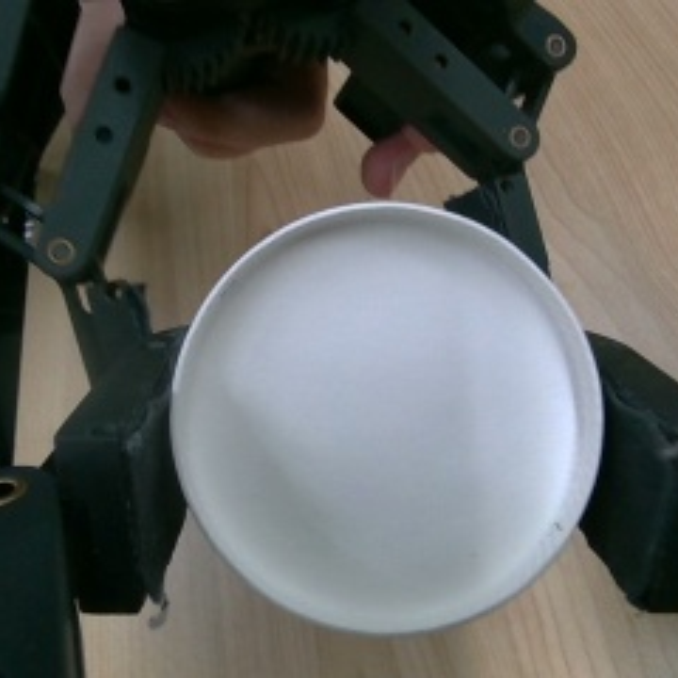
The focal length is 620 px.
Can you tell whether the white paper cup at (385, 388) is broader than 23 millimeters? Yes or no? Yes
